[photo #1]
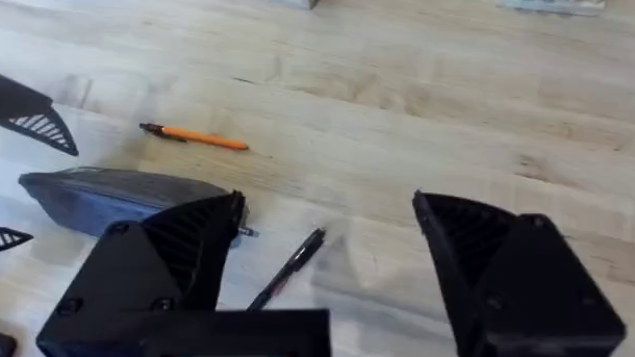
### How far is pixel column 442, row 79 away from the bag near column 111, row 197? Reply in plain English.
Looks like 401mm.

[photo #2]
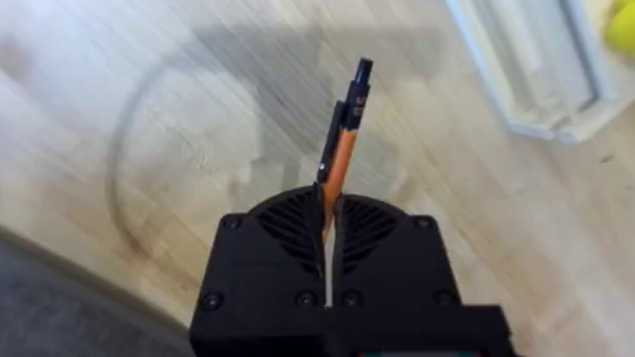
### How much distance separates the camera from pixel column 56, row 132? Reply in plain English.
224mm, roughly.

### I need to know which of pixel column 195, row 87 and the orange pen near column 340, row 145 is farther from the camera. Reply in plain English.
Pixel column 195, row 87 is further.

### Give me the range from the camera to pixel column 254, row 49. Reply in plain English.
I'd estimate 228mm.

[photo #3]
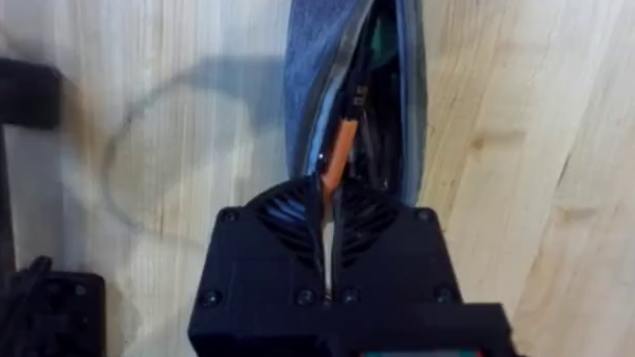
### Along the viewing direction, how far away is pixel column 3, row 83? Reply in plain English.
It's 256mm away.

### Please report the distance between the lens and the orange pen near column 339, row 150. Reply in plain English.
I'd estimate 181mm.

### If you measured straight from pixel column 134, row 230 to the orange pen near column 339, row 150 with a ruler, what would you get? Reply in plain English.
Around 218mm.

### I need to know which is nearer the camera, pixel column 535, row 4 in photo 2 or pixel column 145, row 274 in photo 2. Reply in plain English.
Pixel column 535, row 4 in photo 2 sits closer.

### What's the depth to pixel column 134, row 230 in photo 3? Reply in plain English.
Roughly 317mm from the viewpoint.

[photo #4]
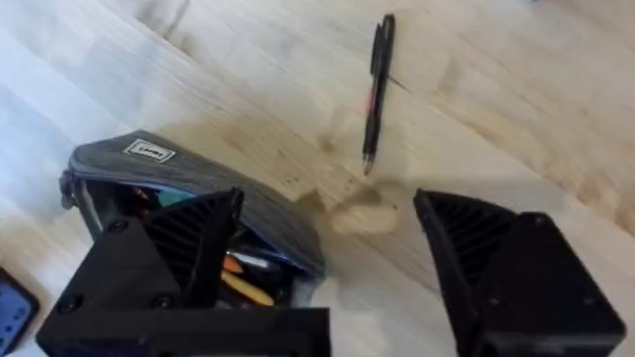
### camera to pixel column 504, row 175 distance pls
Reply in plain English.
About 325mm from the camera.

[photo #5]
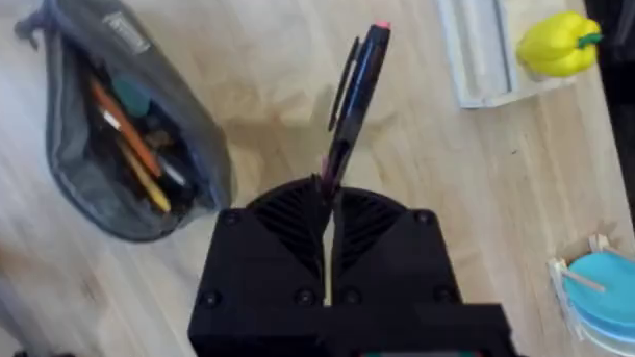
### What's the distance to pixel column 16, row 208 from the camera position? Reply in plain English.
The camera is 378mm from pixel column 16, row 208.

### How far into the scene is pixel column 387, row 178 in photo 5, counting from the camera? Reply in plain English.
Its depth is about 444mm.

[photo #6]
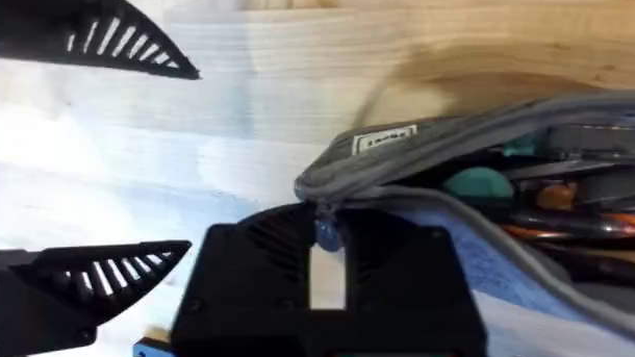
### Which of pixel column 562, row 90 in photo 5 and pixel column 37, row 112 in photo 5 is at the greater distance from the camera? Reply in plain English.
It would be pixel column 562, row 90 in photo 5.

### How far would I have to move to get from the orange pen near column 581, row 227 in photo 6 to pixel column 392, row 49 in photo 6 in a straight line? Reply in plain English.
About 147mm, straight-line.

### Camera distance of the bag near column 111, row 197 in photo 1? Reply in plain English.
377mm from the camera.

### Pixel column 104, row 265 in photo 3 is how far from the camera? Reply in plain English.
Its depth is about 325mm.

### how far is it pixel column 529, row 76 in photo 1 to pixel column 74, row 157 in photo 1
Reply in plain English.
roughly 597mm

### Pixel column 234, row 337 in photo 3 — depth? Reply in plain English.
The depth is 103mm.

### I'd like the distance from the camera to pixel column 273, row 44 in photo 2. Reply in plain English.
Approximately 229mm.

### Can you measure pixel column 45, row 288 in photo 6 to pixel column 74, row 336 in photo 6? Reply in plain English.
Roughly 27mm.

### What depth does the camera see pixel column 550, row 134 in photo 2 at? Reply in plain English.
I'd estimate 237mm.

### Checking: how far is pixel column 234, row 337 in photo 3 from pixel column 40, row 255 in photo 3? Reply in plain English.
About 300mm, straight-line.

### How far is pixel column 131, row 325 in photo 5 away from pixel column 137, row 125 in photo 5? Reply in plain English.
Estimated: 217mm.

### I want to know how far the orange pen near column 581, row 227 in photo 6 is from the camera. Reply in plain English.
Maybe 204mm.

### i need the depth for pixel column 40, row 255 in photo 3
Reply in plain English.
Around 319mm.

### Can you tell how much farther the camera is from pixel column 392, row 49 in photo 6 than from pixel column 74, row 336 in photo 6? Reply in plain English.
Around 52mm deeper.

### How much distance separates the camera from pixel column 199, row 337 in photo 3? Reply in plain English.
It's roughly 106mm from the lens.

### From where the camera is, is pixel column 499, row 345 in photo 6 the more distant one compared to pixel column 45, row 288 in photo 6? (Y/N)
Y

